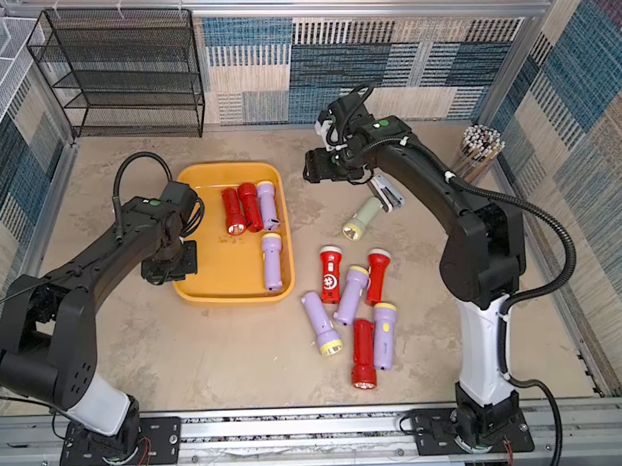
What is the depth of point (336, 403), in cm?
79.1
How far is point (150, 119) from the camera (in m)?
1.231
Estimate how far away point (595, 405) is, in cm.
79.1
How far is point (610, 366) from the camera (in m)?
0.834
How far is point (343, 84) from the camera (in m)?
1.162
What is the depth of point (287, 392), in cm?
79.9
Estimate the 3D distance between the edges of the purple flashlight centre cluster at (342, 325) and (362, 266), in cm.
12.6
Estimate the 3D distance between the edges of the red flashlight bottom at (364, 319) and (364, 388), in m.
0.122
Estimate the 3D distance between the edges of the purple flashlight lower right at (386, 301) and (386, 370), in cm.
12.6
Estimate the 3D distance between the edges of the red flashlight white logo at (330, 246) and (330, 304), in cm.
12.1
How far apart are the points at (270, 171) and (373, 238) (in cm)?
28.5
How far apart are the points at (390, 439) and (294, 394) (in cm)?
18.1
